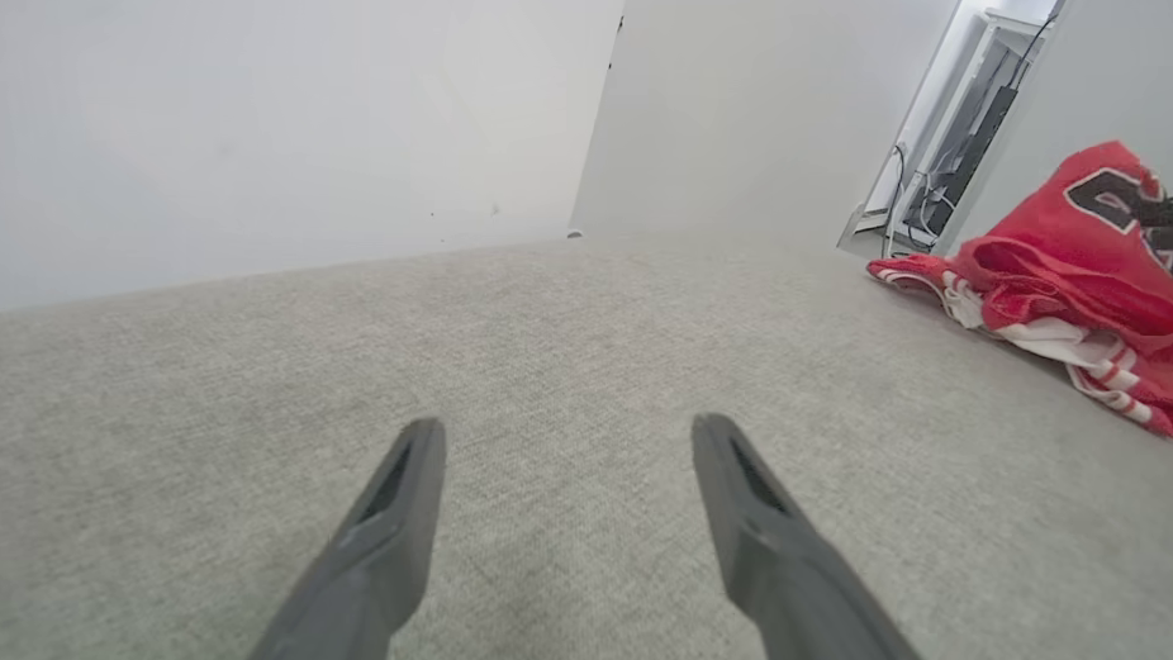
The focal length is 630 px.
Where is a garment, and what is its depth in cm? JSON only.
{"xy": [1110, 294], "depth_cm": 31.9}
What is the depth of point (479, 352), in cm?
20.9
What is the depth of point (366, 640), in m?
0.073
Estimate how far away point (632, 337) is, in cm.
24.0
